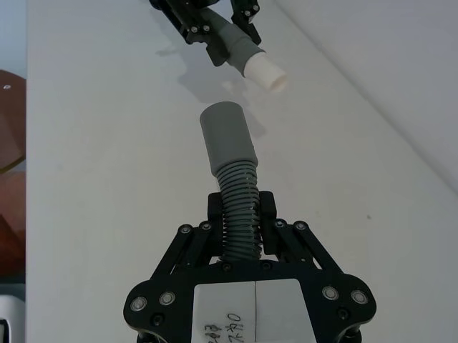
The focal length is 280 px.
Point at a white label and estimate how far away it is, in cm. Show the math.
Pixel: (252, 313)
Endpoints: (193, 311), (306, 311)
Size in pixels = 306 - 193 = 113 px
Real size: about 4.1 cm
Depth = focal length * real size / size in pixels = 280 * 4.1 / 113 = 10.2 cm
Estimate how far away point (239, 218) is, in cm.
15.5
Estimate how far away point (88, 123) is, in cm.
30.8
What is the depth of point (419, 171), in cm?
33.5
